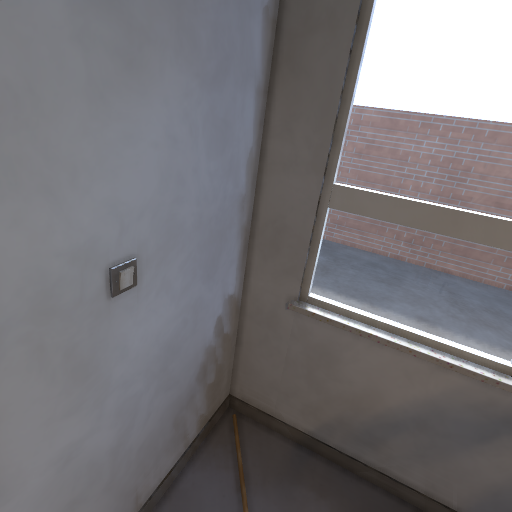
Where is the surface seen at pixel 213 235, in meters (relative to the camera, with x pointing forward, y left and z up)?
(1.220, 0.161, 0.078)

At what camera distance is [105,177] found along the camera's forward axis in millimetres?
719

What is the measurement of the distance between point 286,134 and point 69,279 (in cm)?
95.8

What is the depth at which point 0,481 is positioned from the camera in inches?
27.69

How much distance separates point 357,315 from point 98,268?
107.6cm

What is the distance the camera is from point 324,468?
167.7 cm

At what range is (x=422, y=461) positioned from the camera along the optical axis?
1482 mm

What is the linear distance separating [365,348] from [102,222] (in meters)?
1.19

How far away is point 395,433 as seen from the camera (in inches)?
59.05

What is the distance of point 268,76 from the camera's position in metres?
1.25

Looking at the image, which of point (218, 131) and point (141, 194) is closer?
point (141, 194)

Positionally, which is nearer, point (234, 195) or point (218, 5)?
point (218, 5)

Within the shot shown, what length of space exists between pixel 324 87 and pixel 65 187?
95.8 centimetres

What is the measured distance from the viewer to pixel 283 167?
134.4 cm

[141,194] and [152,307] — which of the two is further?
[152,307]

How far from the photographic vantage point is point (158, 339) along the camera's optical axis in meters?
1.09

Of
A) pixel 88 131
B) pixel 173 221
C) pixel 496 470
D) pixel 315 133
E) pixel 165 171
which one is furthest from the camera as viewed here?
pixel 496 470

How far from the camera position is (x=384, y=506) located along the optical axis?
154.5 centimetres

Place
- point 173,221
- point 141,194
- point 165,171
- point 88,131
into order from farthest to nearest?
point 173,221 > point 165,171 > point 141,194 > point 88,131

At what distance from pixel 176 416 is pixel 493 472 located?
4.435ft

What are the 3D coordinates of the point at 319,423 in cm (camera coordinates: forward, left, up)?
(168.7, -33.3, -87.7)

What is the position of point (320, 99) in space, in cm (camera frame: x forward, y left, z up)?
(119.9, -24.0, 58.2)

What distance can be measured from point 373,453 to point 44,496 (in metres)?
1.40
